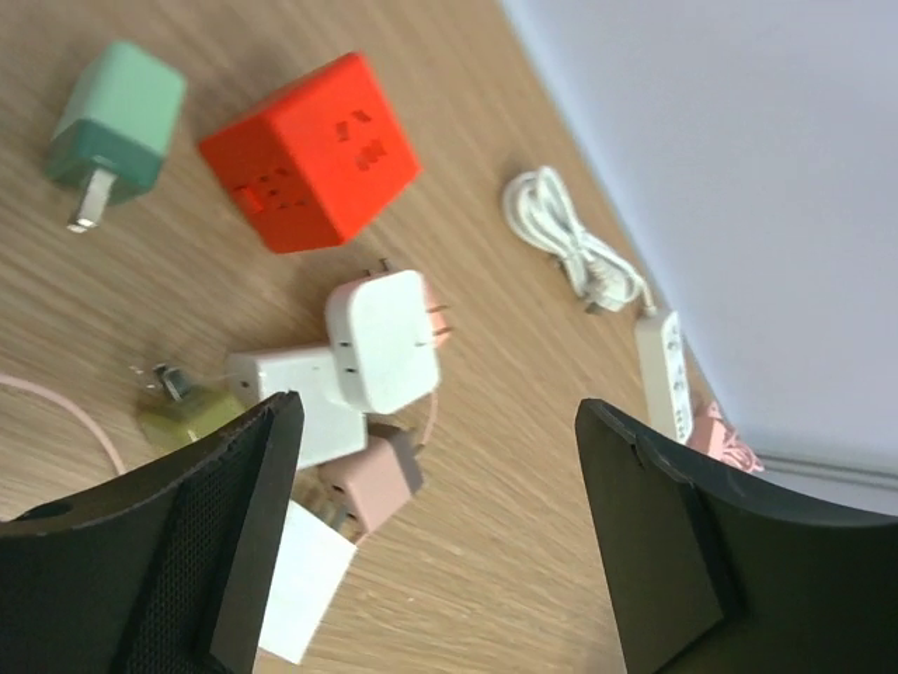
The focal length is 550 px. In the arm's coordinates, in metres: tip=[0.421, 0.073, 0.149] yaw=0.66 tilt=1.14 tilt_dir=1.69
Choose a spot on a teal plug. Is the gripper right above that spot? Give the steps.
Teal plug: pixel (110, 141)
Going straight down, the gripper lands at: (203, 384)
Offset right in the picture ≈ -0.050 m
Offset up in the picture ≈ 0.083 m
Picture right, in the arm's axes = (cos(yaw), sin(yaw)) = (cos(0.66), sin(0.66)) = (0.790, 0.613)
Picture up, in the arm's axes = (-sin(yaw), cos(yaw)) = (-0.613, 0.790)
Move = offset right * picture right + offset up * picture up = -0.050 * (0.790, 0.613) + 0.083 * (-0.613, 0.790) = (-0.090, 0.035) m
Target = tip + move = (0.421, 0.073) + (-0.090, 0.035) = (0.331, 0.108) m
Distance to move = sqrt((-0.090)^2 + 0.035^2) = 0.097 m
Lined up (within 0.02 m)? 0.097 >= 0.02, so no
